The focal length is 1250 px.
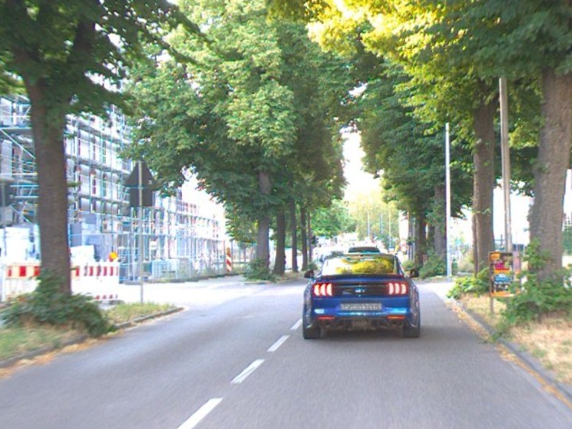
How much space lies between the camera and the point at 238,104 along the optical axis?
5371 cm

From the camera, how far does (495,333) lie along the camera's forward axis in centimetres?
2062

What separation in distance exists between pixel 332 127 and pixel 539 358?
173 feet

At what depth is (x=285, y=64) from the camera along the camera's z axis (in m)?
59.6

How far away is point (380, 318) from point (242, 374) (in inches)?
157

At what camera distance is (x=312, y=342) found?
20.1 metres

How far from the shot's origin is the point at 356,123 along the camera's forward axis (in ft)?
226

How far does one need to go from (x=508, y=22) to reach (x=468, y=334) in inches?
235

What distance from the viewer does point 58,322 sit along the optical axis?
22166 mm

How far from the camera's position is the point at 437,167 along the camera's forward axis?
54.8 m

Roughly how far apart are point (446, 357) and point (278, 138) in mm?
36445

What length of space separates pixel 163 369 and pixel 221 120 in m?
41.6

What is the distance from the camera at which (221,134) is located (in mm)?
57922

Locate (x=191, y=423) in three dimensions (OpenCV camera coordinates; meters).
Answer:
(-0.84, 1.79, 11.35)

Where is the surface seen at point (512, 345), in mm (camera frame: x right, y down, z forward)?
(3310, 1827, 18114)

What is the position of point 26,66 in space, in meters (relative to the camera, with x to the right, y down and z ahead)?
(-4.41, -2.41, 22.08)

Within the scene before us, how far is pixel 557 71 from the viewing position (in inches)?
751
